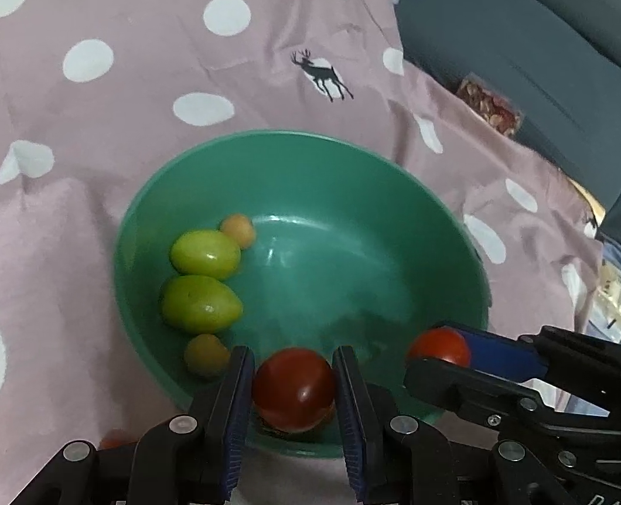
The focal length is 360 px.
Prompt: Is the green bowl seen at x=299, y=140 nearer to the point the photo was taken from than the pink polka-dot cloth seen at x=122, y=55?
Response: Yes.

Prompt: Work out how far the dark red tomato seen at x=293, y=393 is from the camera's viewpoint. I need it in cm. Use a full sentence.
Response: The estimated depth of the dark red tomato seen at x=293, y=393 from the camera is 10 cm.

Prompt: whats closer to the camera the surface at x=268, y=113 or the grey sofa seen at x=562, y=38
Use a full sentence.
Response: Between the surface at x=268, y=113 and the grey sofa seen at x=562, y=38, the lens is nearest to the surface at x=268, y=113.

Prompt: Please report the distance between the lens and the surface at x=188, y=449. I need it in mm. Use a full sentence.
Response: From the lens, the surface at x=188, y=449 is about 70 mm away.

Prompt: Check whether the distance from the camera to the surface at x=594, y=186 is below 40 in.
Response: Yes.

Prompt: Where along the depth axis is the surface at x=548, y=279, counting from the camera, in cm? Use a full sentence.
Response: The surface at x=548, y=279 has a depth from the camera of 37 cm.

